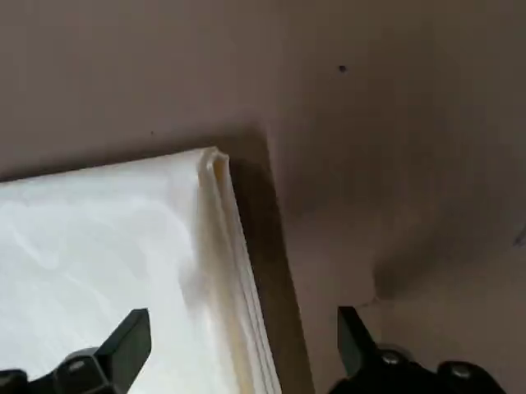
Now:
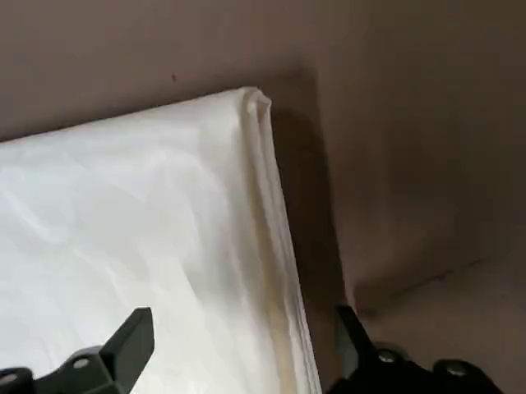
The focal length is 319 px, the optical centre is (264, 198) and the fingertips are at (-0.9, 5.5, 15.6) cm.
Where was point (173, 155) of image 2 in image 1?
[147, 200]
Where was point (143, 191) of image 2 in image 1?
[123, 227]
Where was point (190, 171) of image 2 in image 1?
[161, 214]
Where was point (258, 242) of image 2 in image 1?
[221, 262]
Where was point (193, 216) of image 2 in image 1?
[165, 248]
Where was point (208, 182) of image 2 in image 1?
[178, 221]
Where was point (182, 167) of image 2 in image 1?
[155, 210]
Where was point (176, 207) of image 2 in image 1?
[153, 240]
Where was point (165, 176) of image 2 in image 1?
[141, 215]
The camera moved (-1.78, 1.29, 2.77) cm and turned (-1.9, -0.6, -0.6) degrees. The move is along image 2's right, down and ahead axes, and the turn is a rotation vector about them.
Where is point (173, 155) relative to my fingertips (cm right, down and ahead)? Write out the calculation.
In image 1: (147, 200)
Lens distortion: small
With the camera's turn undone = (147, 200) rotated by (1.9, 0.6, 0.6) degrees = (151, 188)
Shift in y = 188 - 155 = 33 px
Pixels from centre = 188 - 198 = -10 px
Depth = (focal length · move down - pixels from centre · move ahead) / shift = (319 · 1.29 - (-10) · 2.77) / 33 = (411.51 - (-27.7)) / 33 = 439.21 / 33 = 13.3 cm
Right of the camera = (x - centre x) · depth / focal length = (173 - 264) · 13.3 / 319 = -3.8 cm
Down from the camera = (y - centre y) · depth / focal length = (155 - 198) · 13.3 / 319 = -1.8 cm
From the fingertips = (right, down, depth) - fingertips = (-3.8, -1.8, 13.3) - (-0.9, 5.5, 15.6) = (-2.9, -7.3, -2.3) cm
Between the fingers? no
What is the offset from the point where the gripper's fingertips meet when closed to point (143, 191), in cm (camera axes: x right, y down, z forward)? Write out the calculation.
In image 1: (123, 227)
Lens distortion: small
With the camera's turn undone = (123, 227) rotated by (1.9, 0.6, 0.6) degrees = (127, 215)
Shift in y = 215 - 191 = 24 px
Pixels from centre = 215 - 198 = 17 px
Depth = (focal length · move down - pixels from centre · move ahead) / shift = (319 · 1.29 - 17 · 2.77) / 24 = (411.51 - 47.09) / 24 = 364.42 / 24 = 15.2 cm
Right of the camera = (x - centre x) · depth / focal length = (143 - 264) · 15.2 / 319 = -5.8 cm
Down from the camera = (y - centre y) · depth / focal length = (191 - 198) · 15.2 / 319 = -0.3 cm
From the fingertips = (right, down, depth) - fingertips = (-5.8, -0.3, 15.2) - (-0.9, 5.5, 15.6) = (-4.9, -5.8, -0.4) cm
Between the fingers? no
